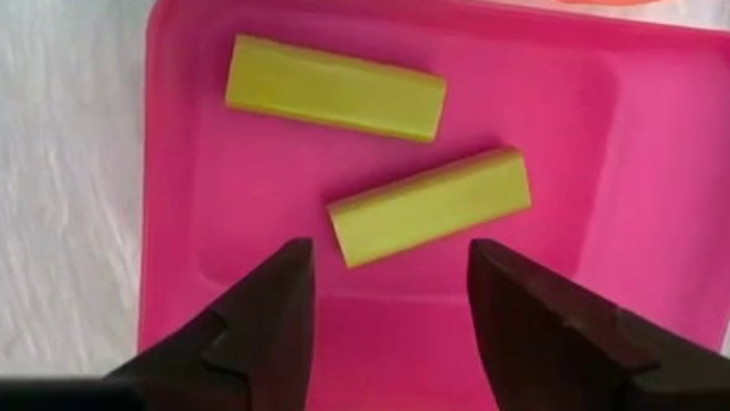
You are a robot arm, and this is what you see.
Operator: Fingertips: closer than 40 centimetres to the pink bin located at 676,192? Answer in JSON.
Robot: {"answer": true}
